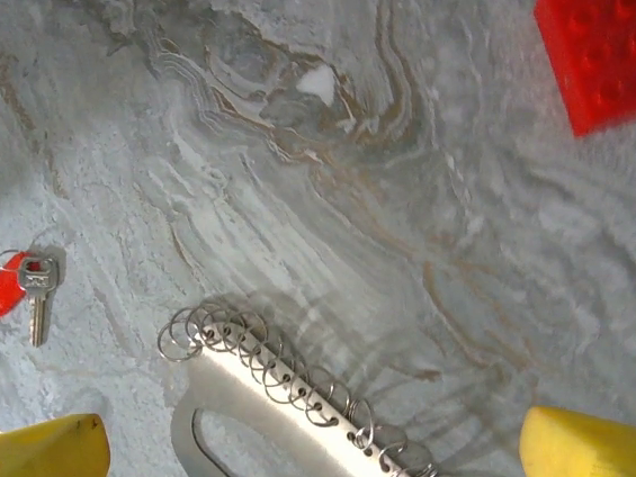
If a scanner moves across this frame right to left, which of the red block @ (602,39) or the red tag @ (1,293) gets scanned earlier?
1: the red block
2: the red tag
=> 1
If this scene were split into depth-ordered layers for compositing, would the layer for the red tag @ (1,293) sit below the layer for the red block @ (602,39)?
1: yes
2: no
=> 1
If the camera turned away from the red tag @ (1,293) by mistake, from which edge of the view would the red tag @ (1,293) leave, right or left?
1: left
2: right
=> 1
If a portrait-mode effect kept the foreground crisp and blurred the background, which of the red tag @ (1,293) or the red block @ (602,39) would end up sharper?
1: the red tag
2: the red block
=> 2
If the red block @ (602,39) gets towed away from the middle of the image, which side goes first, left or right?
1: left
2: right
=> 2
